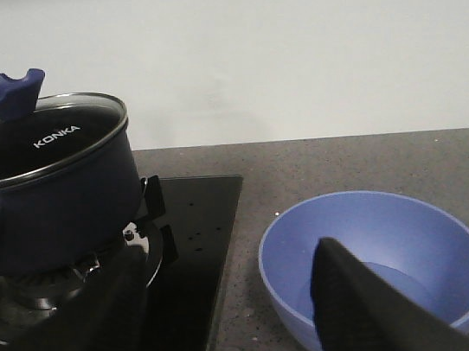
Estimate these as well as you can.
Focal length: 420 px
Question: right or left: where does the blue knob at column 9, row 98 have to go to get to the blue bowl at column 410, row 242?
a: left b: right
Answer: b

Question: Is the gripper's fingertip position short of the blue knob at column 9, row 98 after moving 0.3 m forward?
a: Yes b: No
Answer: b

